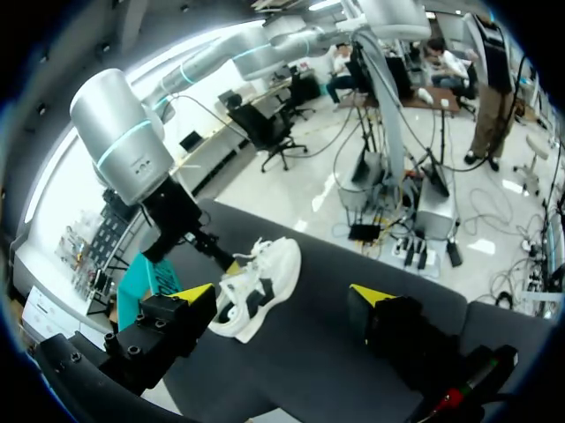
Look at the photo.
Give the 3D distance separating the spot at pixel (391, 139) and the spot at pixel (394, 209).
approximately 48.3 centimetres
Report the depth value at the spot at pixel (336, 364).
approximately 25.9 centimetres
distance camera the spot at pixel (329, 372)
approximately 25.3 centimetres
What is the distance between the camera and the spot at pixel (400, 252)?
approximately 89.4 centimetres
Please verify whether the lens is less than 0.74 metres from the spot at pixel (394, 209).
no
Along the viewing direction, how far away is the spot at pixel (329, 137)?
approximately 233.9 centimetres
